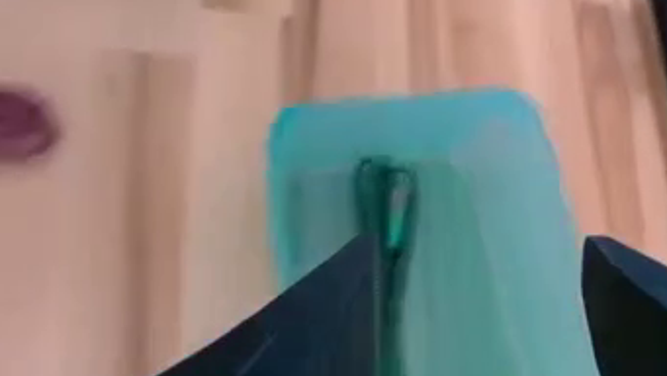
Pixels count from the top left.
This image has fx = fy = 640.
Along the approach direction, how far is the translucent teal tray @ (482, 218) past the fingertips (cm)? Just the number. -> 21.1
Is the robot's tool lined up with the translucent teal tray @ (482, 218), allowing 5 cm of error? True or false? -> false
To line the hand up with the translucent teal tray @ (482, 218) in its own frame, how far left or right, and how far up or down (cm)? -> 1.7 right, 9.7 down
